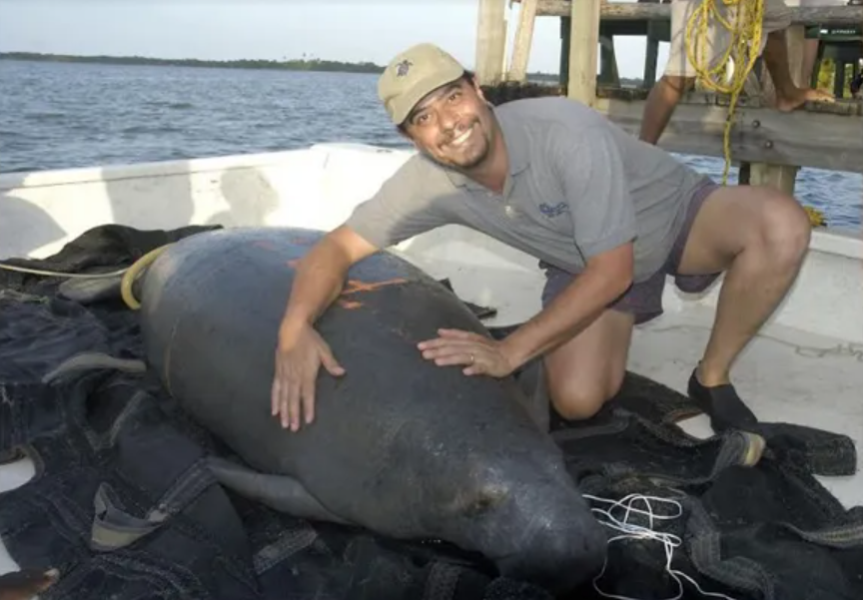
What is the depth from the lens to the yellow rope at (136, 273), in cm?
472.7
